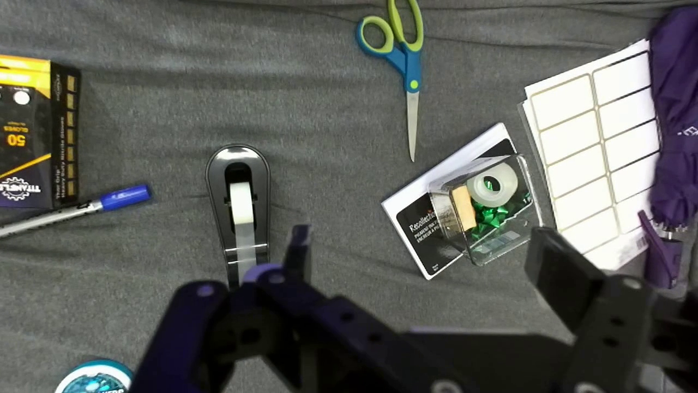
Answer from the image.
Tell me which of the surface at (555, 218) and the surface at (158, 363) sits nearer to the lens. -> The closer one is the surface at (158, 363).
Depth reading at the surface at (604, 94) (millimetres)? -> Estimated at 576 mm.
Is the surface at (155, 113) more in the foreground than the surface at (458, 172)? -> yes
Out of the surface at (46, 130) and the surface at (358, 277), which one is the farther away? -> My answer is the surface at (358, 277).
Tell me how far it is between the surface at (155, 113) and the surface at (604, 94). (Unit: millimetres) -> Somewhere around 595 mm.
